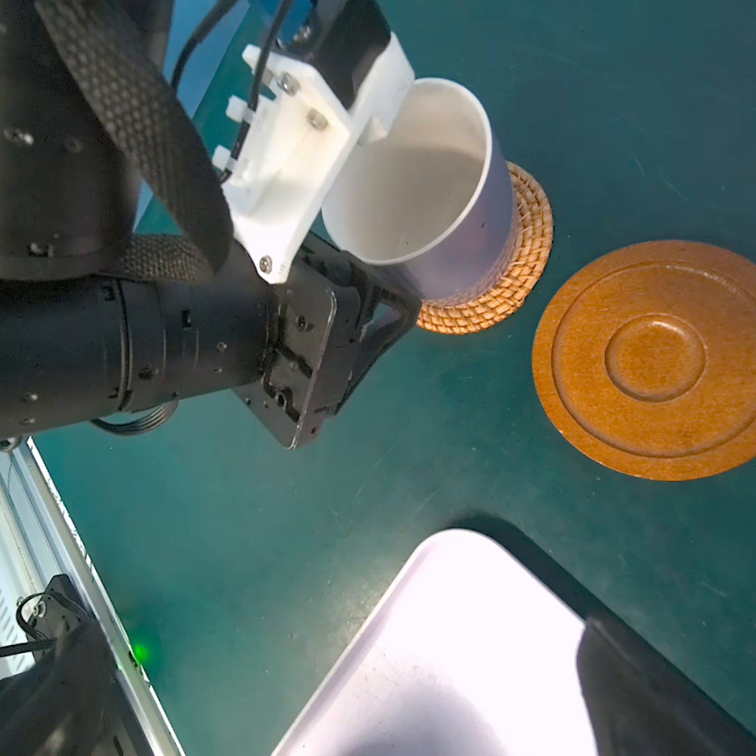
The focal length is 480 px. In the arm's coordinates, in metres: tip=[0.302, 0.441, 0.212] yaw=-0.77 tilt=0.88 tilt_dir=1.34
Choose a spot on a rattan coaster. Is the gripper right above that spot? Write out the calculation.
Rattan coaster: pixel (525, 249)
Going straight down, the gripper lands at: (516, 559)
Gap right in the picture ~ 0.020 m
Gap up in the picture ~ 0.160 m
Picture right, in the arm's axes = (cos(yaw), sin(yaw)) = (cos(-0.77), sin(-0.77)) = (0.718, -0.696)
Picture up, in the arm's axes = (-sin(yaw), cos(yaw)) = (0.696, 0.718)
Move = gap right * picture right + gap up * picture up = 0.020 * (0.718, -0.696) + 0.160 * (0.696, 0.718) = (0.126, 0.101) m
New position = tip + move = (0.302, 0.441) + (0.126, 0.101) = (0.428, 0.542) m
Length of the move = sqrt(0.126**2 + 0.101**2) = 0.161 m
Lined up (within 0.02 m)? 0.161 >= 0.02, so no
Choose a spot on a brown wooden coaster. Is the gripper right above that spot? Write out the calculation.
Brown wooden coaster: pixel (670, 359)
Going straight down, the gripper lands at: (516, 559)
Gap right in the picture ~ 0.079 m
Gap up in the picture ~ 0.089 m
Picture right, in the arm's axes = (cos(yaw), sin(yaw)) = (cos(-0.77), sin(-0.77)) = (0.718, -0.696)
Picture up, in the arm's axes = (-sin(yaw), cos(yaw)) = (0.696, 0.718)
Move = gap right * picture right + gap up * picture up = 0.079 * (0.718, -0.696) + 0.089 * (0.696, 0.718) = (0.119, 0.009) m
New position = tip + move = (0.302, 0.441) + (0.119, 0.009) = (0.421, 0.450) m
Length of the move = sqrt(0.119**2 + 0.009**2) = 0.119 m
Lined up (within 0.02 m)? 0.119 >= 0.02, so no
